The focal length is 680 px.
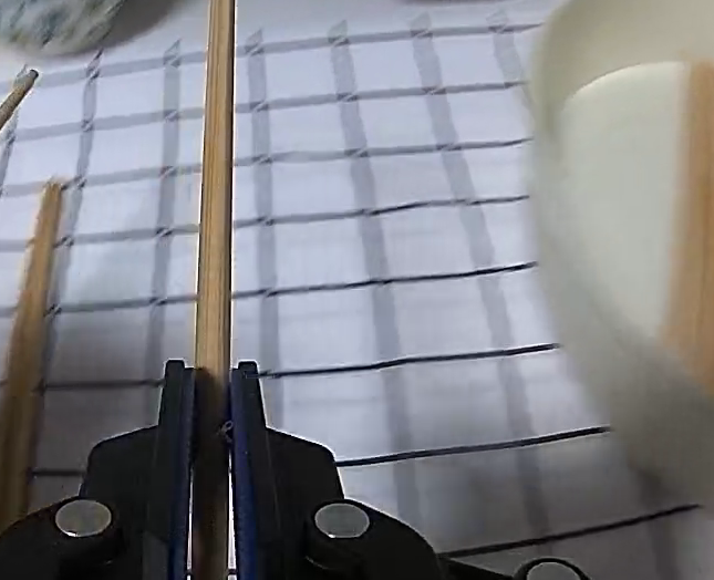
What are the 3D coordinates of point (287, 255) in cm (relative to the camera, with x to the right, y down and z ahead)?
(-3.0, -1.5, 29.7)

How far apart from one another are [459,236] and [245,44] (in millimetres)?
166

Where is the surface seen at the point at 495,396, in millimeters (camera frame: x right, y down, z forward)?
(55, 41, 260)

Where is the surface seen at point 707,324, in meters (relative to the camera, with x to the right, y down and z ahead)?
(0.143, 0.016, 0.249)

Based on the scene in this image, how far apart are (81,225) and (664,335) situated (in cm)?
26.4

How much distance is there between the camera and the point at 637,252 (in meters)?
0.270

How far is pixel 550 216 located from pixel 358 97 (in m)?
0.163

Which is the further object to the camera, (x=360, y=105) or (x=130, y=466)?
(x=360, y=105)

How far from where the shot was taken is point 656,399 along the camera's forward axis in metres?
0.193

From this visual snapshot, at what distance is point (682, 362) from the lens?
239mm

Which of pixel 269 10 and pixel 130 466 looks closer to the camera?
pixel 130 466

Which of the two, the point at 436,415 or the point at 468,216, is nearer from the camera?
the point at 436,415

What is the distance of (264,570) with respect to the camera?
0.250ft

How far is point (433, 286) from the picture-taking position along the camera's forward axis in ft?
0.944

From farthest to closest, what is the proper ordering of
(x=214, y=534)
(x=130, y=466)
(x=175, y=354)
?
1. (x=175, y=354)
2. (x=214, y=534)
3. (x=130, y=466)

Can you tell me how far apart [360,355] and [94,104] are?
209mm

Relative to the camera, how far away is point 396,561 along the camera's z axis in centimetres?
7.5

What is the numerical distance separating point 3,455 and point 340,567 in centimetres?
20.9

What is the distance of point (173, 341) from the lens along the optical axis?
10.67 inches

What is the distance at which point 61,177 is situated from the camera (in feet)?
1.062

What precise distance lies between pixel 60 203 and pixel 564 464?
0.260 m

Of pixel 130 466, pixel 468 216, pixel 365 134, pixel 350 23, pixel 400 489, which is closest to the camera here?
pixel 130 466

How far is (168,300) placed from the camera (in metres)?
0.282
